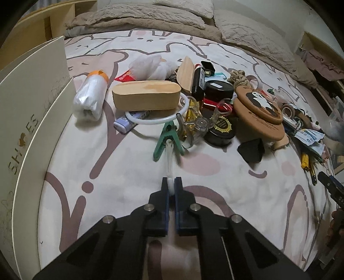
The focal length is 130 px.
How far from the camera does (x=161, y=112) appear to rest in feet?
0.56

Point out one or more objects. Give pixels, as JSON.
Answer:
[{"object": "shoe box", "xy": [32, 120]}]

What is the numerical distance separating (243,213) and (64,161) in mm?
208

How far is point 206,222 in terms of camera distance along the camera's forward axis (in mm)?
67

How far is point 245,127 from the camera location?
181mm

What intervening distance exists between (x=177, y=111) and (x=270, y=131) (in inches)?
5.21

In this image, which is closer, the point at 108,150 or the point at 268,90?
the point at 108,150

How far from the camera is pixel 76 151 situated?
0.410 feet

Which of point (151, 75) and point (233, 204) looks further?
point (151, 75)

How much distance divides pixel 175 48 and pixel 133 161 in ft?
1.26

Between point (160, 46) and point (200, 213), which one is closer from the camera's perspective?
point (200, 213)

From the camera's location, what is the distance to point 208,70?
226 mm

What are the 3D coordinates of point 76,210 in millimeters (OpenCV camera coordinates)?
(-89, 60, 91)

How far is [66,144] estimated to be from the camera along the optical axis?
0.13m

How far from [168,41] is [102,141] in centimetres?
44.4

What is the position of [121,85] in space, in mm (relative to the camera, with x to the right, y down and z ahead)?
(-62, -78, 144)

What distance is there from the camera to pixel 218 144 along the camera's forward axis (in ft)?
0.51

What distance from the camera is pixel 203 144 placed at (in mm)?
155
